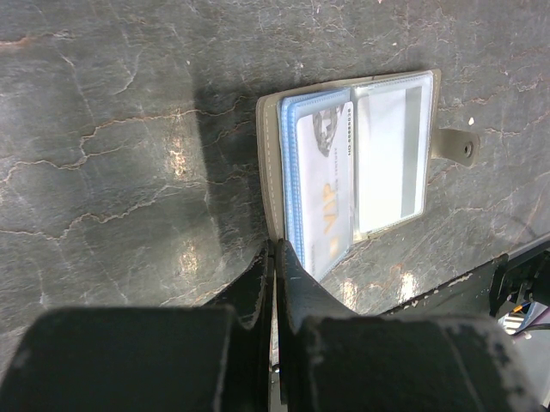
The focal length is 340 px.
Weighing the pale blue card at (322,184) against the card holder at (271,163) for camera distance, the nearer is the card holder.
In this image, the depth of the surface at (241,144) is roughly 6.4 inches.
The Euclidean distance from the card holder at (271,163) to the pale blue card at (322,184) measures 1.4 inches.
The estimated depth of the surface at (235,256) from the camera is 7.0 inches.
